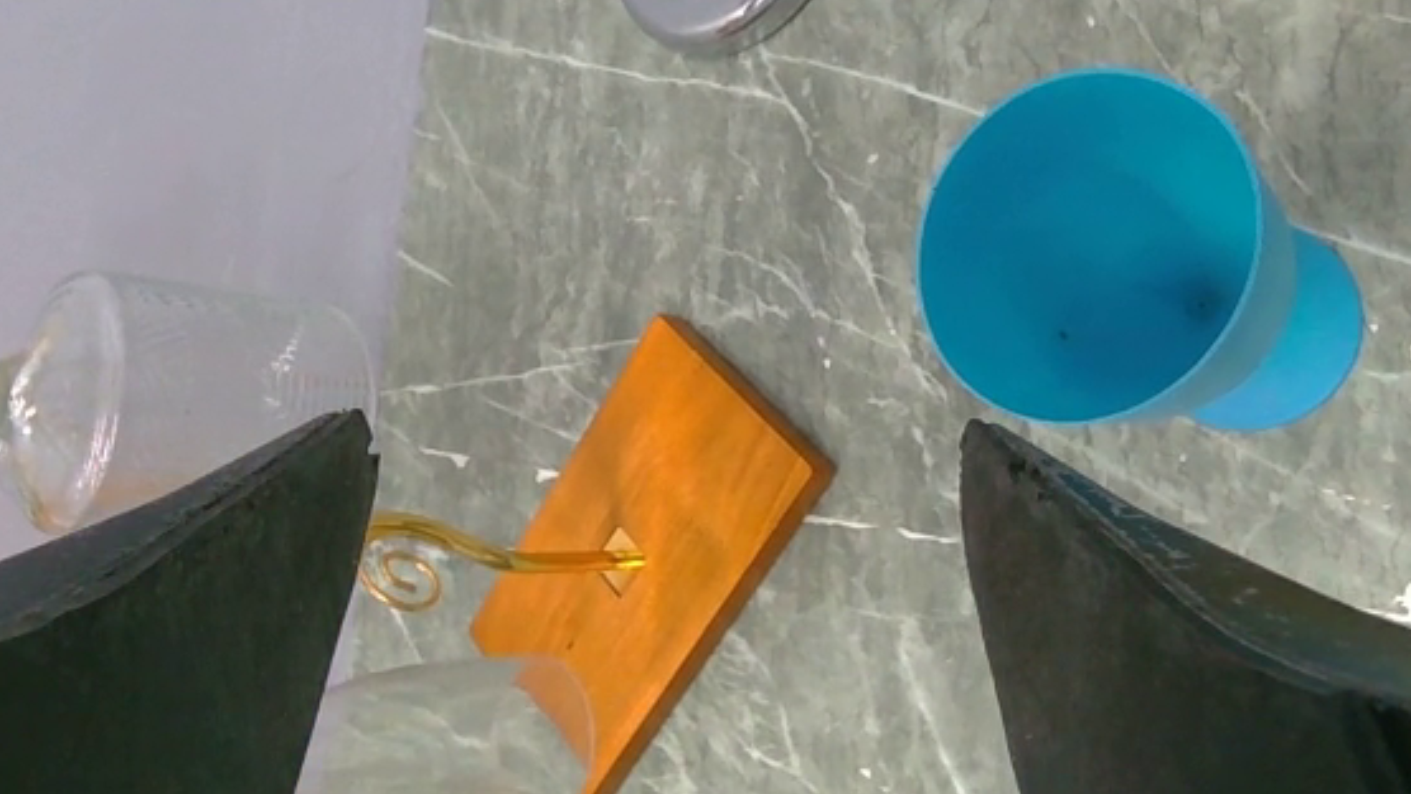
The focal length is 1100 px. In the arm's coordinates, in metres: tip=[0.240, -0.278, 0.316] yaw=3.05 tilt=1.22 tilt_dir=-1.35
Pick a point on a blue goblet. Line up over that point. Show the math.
Blue goblet: pixel (1092, 244)
Spot straight below the gripper: (1252, 513)
Offset right in the image ≈ -0.013 m
Offset up in the image ≈ 0.076 m
Image right, in the arm's axes = (cos(yaw), sin(yaw)) = (cos(3.05), sin(3.05)) = (-0.996, 0.091)
Image up, in the arm's axes = (-sin(yaw), cos(yaw)) = (-0.091, -0.996)
Move = offset right × image right + offset up × image up = -0.013 × (-0.996, 0.091) + 0.076 × (-0.091, -0.996) = (0.006, -0.077) m
New position = tip + move = (0.240, -0.278) + (0.006, -0.077) = (0.246, -0.355) m
Distance to move = √(0.006² + (-0.077)²) = 0.077 m
Lined up before moving (within 0.02 m)? 0.077 ≥ 0.02, so no
